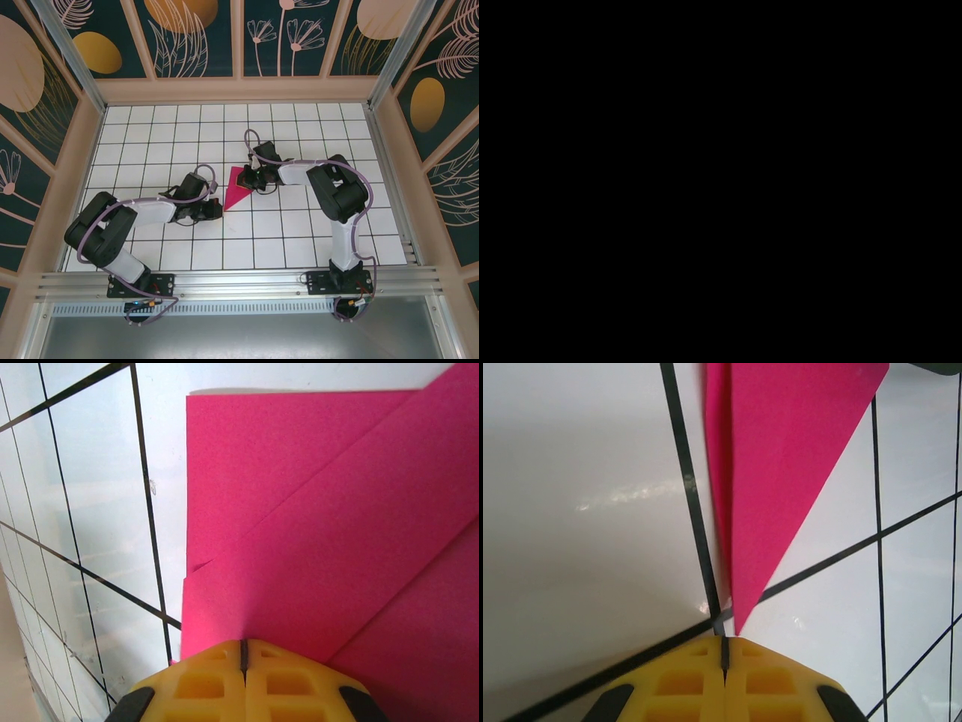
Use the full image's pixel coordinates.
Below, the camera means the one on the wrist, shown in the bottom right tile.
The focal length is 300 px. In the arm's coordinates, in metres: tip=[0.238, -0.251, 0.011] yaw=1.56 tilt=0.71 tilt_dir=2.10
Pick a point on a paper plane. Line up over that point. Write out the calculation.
Paper plane: at (782, 475)
Going straight down, the gripper lands at: (718, 647)
Error right in the image ≈ 0.026 m
Error up in the image ≈ 0.056 m
Image right, in the arm's axes = (cos(yaw), sin(yaw)) = (cos(1.56), sin(1.56)) = (0.011, 1.000)
Image up, in the arm's axes = (-sin(yaw), cos(yaw)) = (-1.000, 0.011)
Move = error right · image right + error up · image up = 0.026 · (0.011, 1.000) + 0.056 · (-1.000, 0.011) = (-0.056, 0.027) m
Goal = tip + move = (0.238, -0.251) + (-0.056, 0.027) = (0.182, -0.224) m
Distance to move = √((-0.056)² + 0.027²) = 0.062 m
Lined up already (within 0.02 m)? 0.062 ≥ 0.02, so no
